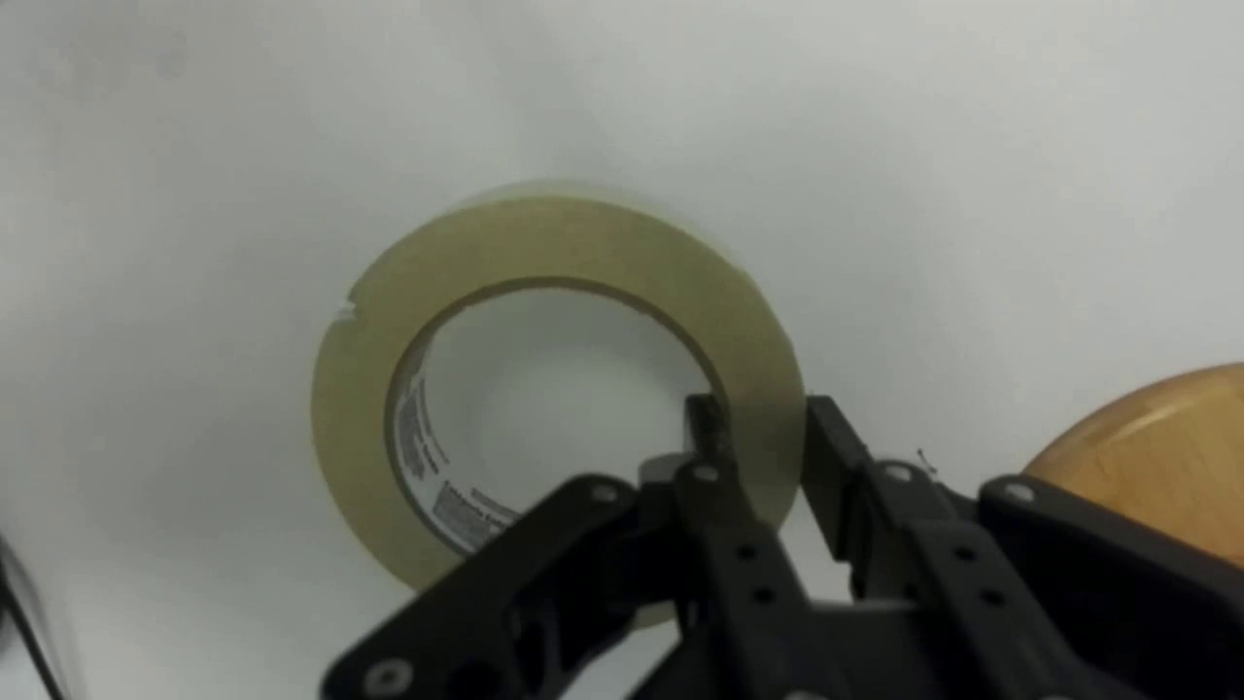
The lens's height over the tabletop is 21.4 cm.
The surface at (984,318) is 0.0 cm above the tabletop.
